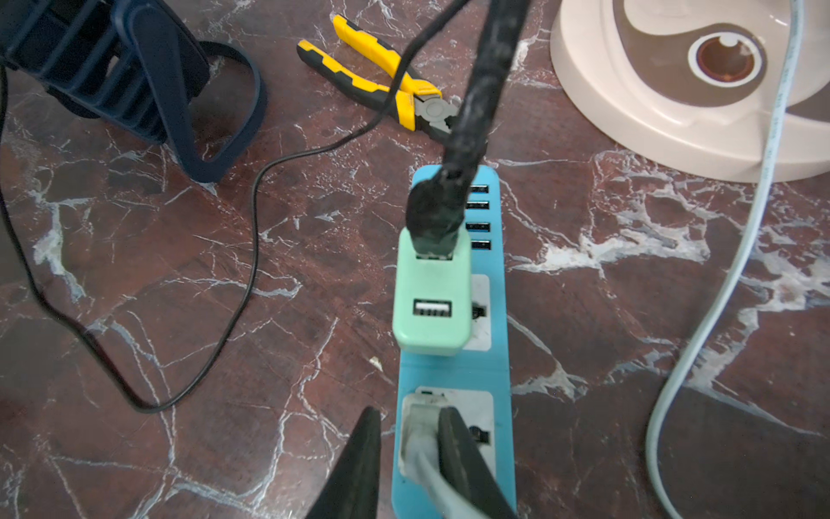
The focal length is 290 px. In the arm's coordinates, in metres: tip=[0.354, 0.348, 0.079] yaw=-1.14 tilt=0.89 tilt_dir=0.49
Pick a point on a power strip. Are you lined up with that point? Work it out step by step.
Power strip: pixel (452, 373)
Where the gripper would land, going straight down: (409, 421)
Offset right in the image: about 0.016 m
Offset up in the image: about 0.017 m
Image right, in the arm's axes = (cos(yaw), sin(yaw)) = (cos(-1.14), sin(-1.14)) = (0.418, -0.909)
Image up, in the arm's axes = (-sin(yaw), cos(yaw)) = (0.909, 0.418)
Move = offset right * image right + offset up * image up = 0.016 * (0.418, -0.909) + 0.017 * (0.909, 0.418) = (0.022, -0.007) m
Goal = tip + move = (0.354, 0.348) + (0.022, -0.007) = (0.376, 0.341) m
Length of the move = sqrt(0.022^2 + (-0.007)^2) = 0.023 m
Lined up (within 0.02 m)? 0.023 >= 0.02, so no
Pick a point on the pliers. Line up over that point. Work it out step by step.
Pliers: pixel (406, 107)
Where the gripper would land, going straight down: (409, 421)
Offset right in the image: about -0.006 m
Offset up in the image: about 0.179 m
Image right, in the arm's axes = (cos(yaw), sin(yaw)) = (cos(-1.14), sin(-1.14)) = (0.418, -0.909)
Image up, in the arm's axes = (-sin(yaw), cos(yaw)) = (0.909, 0.418)
Move = offset right * image right + offset up * image up = -0.006 * (0.418, -0.909) + 0.179 * (0.909, 0.418) = (0.160, 0.080) m
Goal = tip + move = (0.354, 0.348) + (0.160, 0.080) = (0.514, 0.428) m
Length of the move = sqrt(0.160^2 + 0.080^2) = 0.179 m
Lined up before moving (within 0.02 m)? 0.179 >= 0.02, so no
